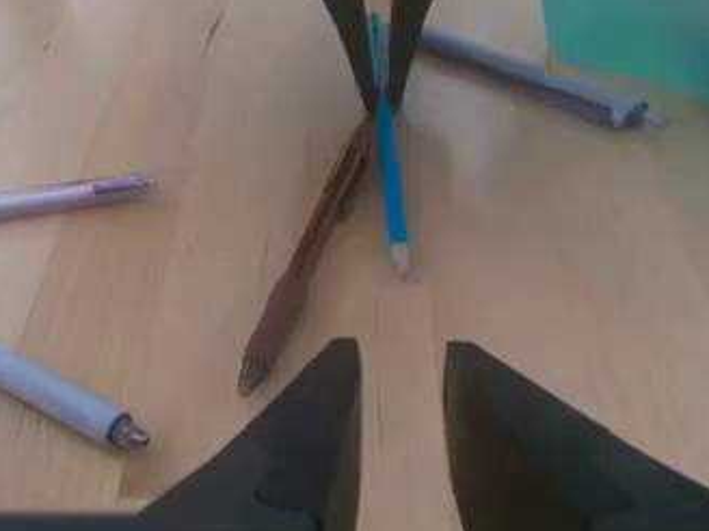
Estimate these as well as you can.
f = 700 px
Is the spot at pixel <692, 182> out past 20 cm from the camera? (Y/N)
Y.
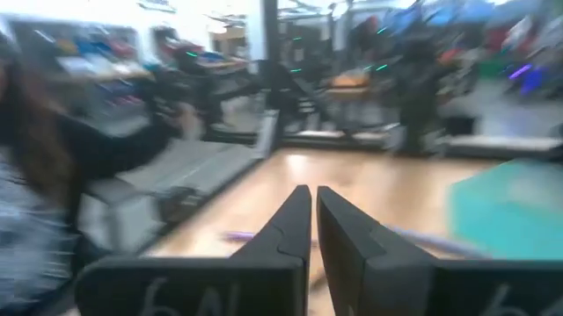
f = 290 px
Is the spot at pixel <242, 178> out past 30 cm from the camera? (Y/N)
Y.
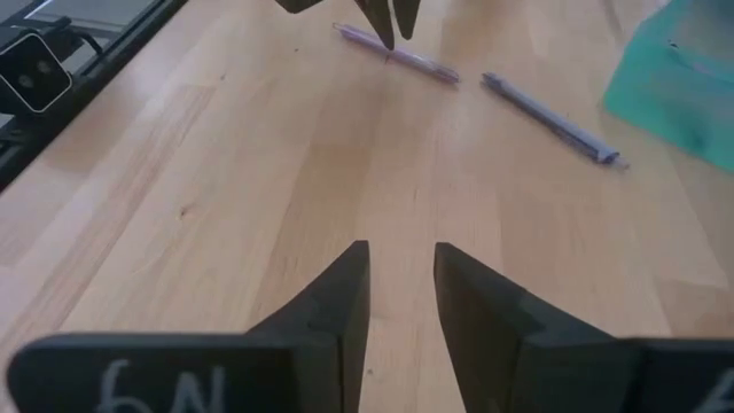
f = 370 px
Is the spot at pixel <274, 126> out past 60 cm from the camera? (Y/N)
N.
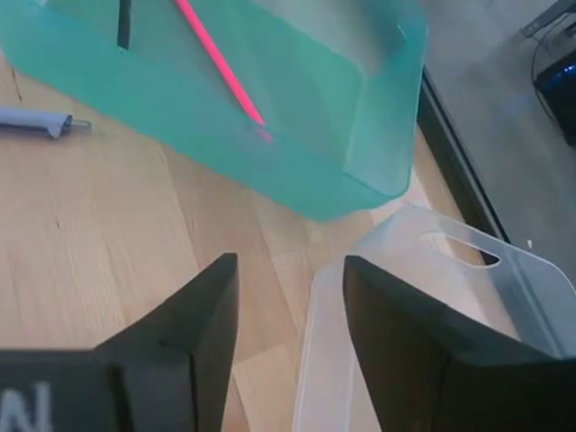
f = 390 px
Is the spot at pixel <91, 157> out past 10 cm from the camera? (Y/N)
Y.
